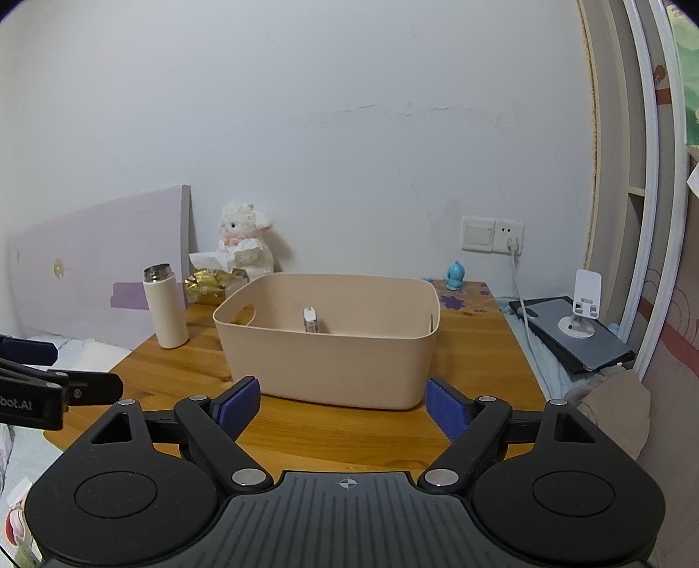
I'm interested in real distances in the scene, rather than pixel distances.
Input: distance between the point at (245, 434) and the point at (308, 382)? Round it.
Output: 10 centimetres
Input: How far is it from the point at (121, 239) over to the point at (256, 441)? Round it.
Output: 92 centimetres
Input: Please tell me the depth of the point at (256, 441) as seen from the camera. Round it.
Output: 36 centimetres
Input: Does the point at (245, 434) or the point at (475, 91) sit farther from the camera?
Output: the point at (475, 91)
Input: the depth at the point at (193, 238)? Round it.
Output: 92 centimetres
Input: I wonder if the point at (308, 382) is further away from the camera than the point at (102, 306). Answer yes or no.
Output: no
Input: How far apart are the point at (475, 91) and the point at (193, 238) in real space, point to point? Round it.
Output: 90 centimetres
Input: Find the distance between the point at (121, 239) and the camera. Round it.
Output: 88 centimetres
